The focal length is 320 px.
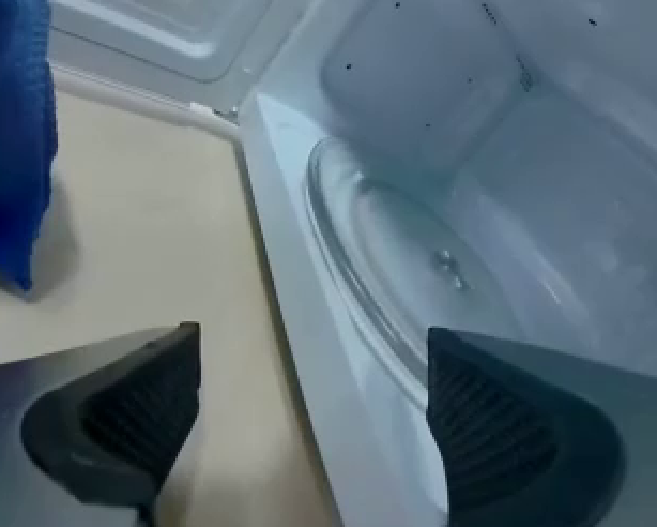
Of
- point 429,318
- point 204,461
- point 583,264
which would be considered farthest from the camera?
point 583,264

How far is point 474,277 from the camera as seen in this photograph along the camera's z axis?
0.24 meters

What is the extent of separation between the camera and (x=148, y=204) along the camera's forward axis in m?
0.17

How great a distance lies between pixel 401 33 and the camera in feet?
0.71

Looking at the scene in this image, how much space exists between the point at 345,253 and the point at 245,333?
6.7 cm

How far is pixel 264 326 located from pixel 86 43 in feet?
0.68

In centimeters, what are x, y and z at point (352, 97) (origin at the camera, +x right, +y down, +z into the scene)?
(2.3, -14.4, 25.8)

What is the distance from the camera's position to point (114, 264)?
0.14 metres

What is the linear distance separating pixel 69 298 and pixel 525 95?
438mm

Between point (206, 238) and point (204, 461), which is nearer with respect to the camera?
point (204, 461)

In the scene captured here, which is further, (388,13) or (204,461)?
(388,13)

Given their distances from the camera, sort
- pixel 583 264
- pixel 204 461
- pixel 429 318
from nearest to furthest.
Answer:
pixel 204 461, pixel 429 318, pixel 583 264

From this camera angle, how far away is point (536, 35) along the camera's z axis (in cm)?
20.5

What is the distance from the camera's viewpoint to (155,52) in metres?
0.16

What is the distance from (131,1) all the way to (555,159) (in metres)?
0.40

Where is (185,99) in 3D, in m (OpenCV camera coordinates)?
(-0.109, -0.119, 0.206)

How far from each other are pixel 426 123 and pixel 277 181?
22.8 centimetres

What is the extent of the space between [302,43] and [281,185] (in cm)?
11.6

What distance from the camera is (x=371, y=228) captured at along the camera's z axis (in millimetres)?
195

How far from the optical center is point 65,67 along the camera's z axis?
5.64 inches

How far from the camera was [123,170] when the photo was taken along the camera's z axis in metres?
0.17

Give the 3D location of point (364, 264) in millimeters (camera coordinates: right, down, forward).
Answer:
(18, 1, 160)
